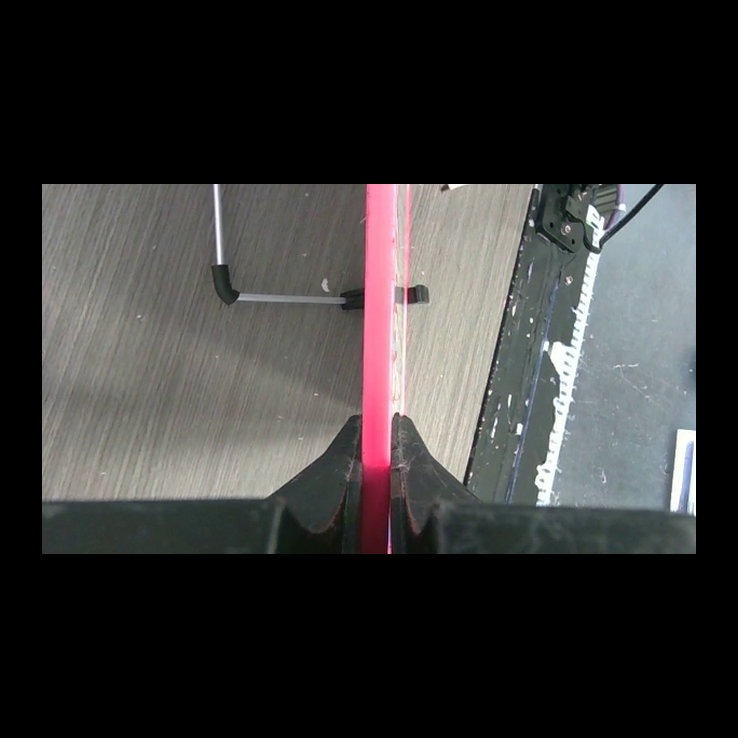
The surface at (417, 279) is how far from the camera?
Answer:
40.4 cm
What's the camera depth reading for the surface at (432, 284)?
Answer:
41.3 cm
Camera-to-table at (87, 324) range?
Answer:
27.5 cm
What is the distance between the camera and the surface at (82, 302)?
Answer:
27.3 cm
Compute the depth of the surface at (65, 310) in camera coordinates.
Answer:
26.9 cm
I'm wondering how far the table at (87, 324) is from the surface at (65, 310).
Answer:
1.3 cm
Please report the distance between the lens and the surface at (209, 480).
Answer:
31.5 cm
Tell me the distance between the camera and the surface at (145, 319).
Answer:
29.2 cm
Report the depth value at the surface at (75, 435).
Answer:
27.3 cm
